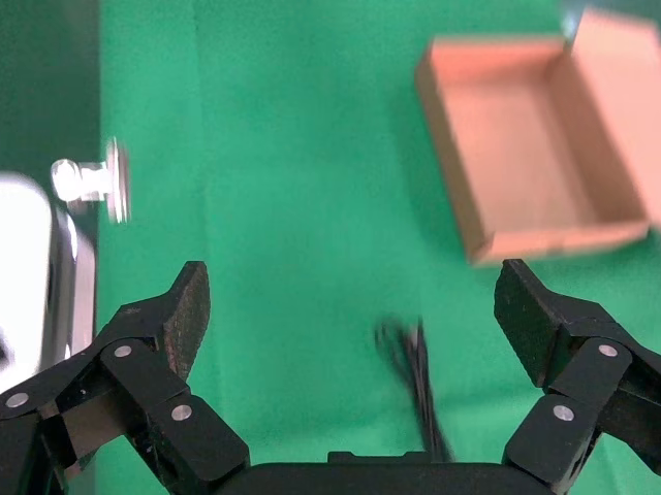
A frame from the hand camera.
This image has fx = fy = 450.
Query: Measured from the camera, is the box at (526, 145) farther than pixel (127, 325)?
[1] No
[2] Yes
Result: [2]
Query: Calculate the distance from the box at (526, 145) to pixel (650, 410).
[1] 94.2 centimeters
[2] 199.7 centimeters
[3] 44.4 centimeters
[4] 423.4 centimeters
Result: [3]
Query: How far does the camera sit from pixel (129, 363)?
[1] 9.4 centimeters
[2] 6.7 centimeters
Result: [1]
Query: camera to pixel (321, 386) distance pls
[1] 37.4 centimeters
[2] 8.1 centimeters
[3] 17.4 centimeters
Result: [1]
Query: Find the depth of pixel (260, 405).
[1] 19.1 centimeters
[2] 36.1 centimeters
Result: [2]
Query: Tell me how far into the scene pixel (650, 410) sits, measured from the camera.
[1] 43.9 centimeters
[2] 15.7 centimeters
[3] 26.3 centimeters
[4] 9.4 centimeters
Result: [4]
